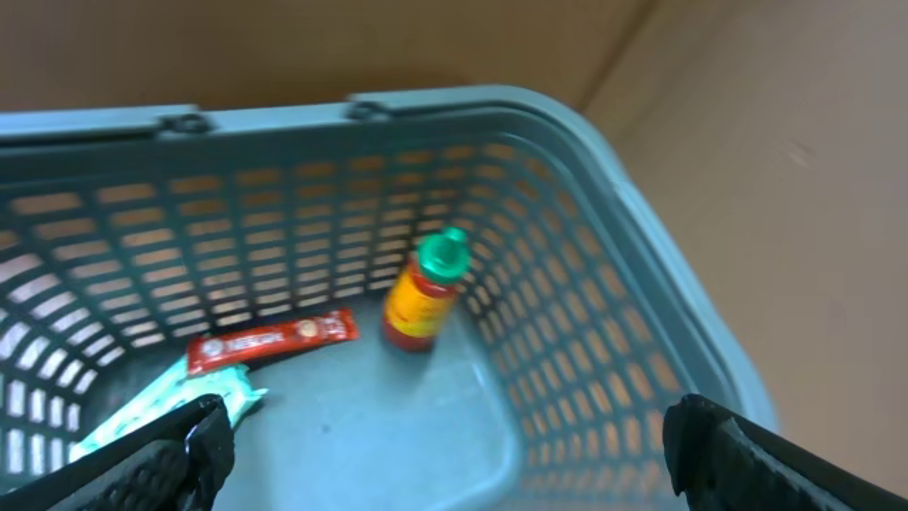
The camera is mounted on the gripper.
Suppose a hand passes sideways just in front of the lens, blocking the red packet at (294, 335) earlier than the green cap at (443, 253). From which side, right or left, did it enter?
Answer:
Left.
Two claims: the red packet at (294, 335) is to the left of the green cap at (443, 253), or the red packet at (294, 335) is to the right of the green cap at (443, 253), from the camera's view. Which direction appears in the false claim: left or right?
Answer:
Right.
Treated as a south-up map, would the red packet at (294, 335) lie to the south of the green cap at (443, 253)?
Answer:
No.
